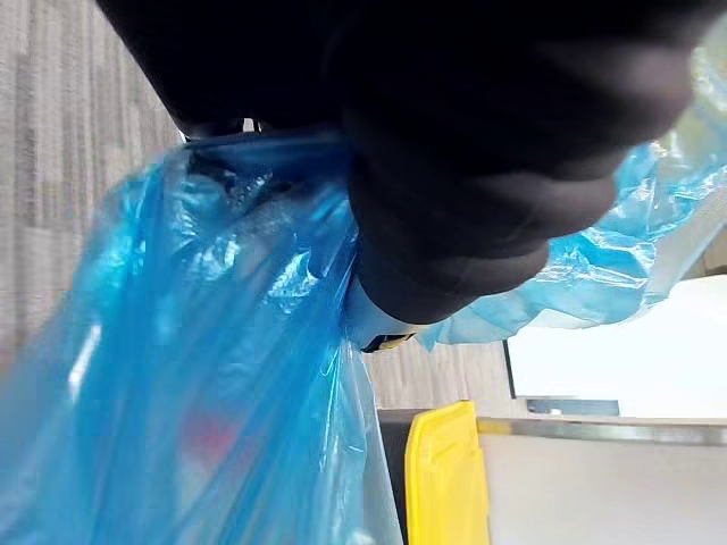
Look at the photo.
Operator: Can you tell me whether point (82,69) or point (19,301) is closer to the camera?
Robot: Point (19,301)
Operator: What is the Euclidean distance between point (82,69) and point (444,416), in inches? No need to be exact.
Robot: 35 inches
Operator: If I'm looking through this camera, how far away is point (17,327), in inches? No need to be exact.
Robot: 19 inches
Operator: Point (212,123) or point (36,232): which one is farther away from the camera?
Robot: Point (36,232)
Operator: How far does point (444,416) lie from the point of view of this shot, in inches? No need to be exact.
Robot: 24 inches
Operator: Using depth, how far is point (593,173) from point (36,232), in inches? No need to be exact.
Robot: 28 inches
